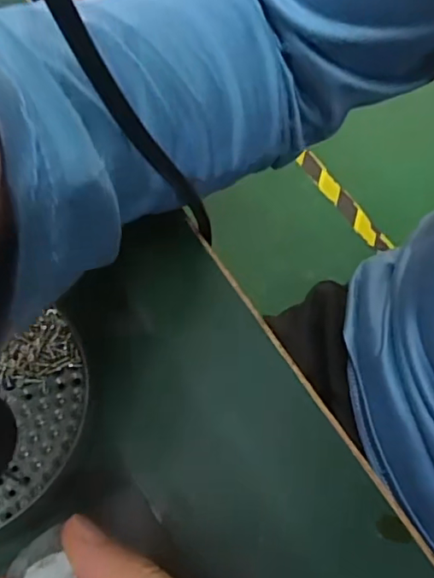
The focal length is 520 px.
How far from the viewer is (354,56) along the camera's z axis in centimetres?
26.6

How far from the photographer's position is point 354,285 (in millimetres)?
412

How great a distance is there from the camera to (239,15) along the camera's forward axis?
25.6 centimetres

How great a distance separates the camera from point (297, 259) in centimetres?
138.0

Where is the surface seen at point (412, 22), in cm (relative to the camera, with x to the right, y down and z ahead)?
(7.9, -10.3, 25.0)

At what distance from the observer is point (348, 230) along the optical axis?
136.5cm

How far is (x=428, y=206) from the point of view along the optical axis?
4.414ft

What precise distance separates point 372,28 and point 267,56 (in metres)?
0.044

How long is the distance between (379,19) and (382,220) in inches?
45.23

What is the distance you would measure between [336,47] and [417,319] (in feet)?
0.531

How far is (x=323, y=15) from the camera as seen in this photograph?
253 millimetres

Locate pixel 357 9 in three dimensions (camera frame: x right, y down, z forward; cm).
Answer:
(5.7, -10.8, 25.0)

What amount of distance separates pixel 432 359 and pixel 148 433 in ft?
0.610

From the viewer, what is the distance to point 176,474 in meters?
0.203

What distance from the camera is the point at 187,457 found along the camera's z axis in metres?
0.209

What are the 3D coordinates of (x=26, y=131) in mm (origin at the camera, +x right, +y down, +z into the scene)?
(-40, -31, 117)

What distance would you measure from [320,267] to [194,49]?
1178mm

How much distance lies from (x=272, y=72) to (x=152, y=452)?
180 mm

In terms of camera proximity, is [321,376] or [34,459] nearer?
[34,459]
